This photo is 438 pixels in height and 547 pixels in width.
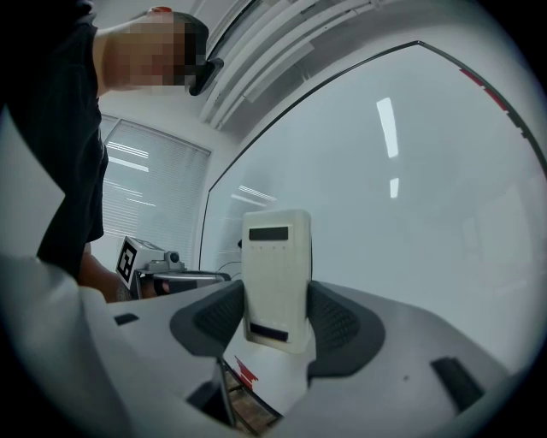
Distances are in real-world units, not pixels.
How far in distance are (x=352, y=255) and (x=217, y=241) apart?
53.9 centimetres

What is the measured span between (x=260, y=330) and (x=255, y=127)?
1715mm

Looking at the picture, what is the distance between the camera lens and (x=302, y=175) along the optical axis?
0.870ft

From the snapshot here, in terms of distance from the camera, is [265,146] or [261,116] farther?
[261,116]

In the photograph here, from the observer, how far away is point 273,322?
0.080m

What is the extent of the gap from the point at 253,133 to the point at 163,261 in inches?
60.53

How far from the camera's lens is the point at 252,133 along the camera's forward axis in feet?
4.357

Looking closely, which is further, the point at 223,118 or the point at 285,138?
the point at 223,118

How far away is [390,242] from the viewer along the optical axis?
5.22 inches

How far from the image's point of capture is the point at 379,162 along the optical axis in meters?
0.154

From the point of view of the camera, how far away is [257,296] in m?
0.088

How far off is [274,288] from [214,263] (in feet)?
1.790

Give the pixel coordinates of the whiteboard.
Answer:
(427,214)

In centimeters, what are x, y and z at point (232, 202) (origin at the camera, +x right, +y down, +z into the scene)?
(-17.1, -6.5, 50.8)

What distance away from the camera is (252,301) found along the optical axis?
89 mm

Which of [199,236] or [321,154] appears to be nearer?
[321,154]

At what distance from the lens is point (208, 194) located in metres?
0.880

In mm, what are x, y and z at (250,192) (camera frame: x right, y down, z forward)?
(-79, -86, 412)
